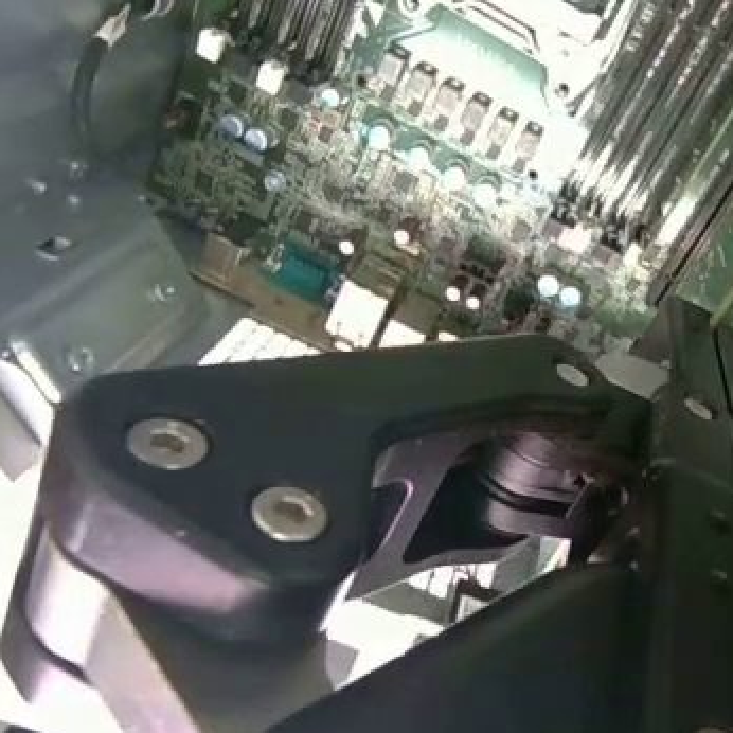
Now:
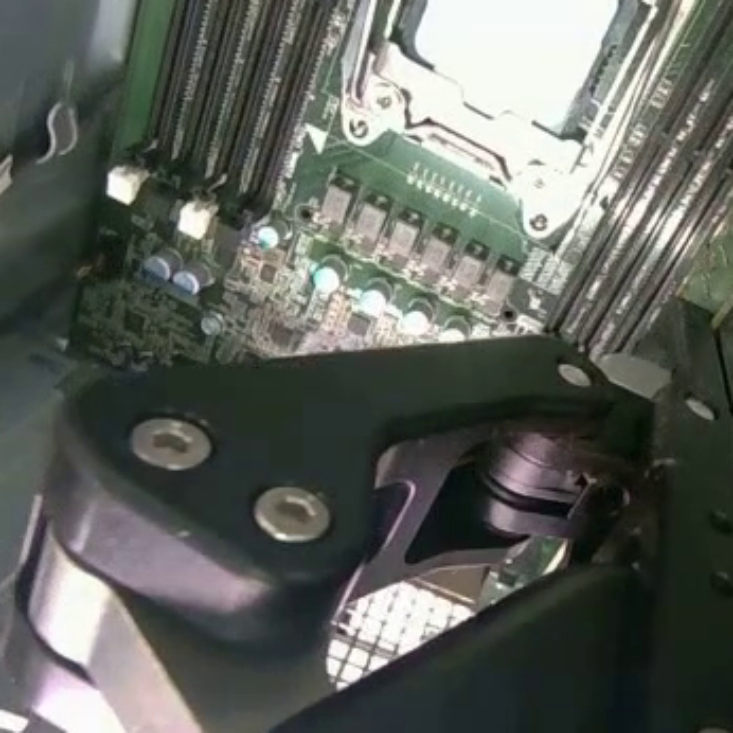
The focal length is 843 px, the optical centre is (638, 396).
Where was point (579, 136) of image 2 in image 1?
[599, 11]
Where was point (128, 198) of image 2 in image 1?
[214, 56]
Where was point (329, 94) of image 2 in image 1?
out of view
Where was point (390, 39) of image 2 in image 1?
out of view
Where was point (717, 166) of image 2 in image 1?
[712, 42]
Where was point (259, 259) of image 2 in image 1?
[319, 121]
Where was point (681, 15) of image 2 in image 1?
out of view
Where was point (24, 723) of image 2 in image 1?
hidden
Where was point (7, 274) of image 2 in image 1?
[113, 116]
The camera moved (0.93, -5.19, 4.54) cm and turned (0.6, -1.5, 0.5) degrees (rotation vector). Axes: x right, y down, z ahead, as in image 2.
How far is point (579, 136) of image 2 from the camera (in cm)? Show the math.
Same point in image 1: (599, 11)
Lens distortion: small
Without the rotation = (599, 11) rotated by (-0.6, 1.5, -0.5) degrees = (618, 22)
Disparity in y = 22 - 136 = -114 px
Pixels from centre = 22 - 396 = -374 px
Depth = (focal length * move down - pixels from centre * move ahead) / disparity = (843 * (-5.19) - (-374) * 4.54) / (-114) = (-4375.17 - (-1697.96)) / (-114) = -2677.21 / (-114) = 23.5 cm
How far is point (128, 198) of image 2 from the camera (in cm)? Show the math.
Same point in image 1: (214, 56)
Lens distortion: too large to triangulate
Depth by eye ~ 22.9 cm
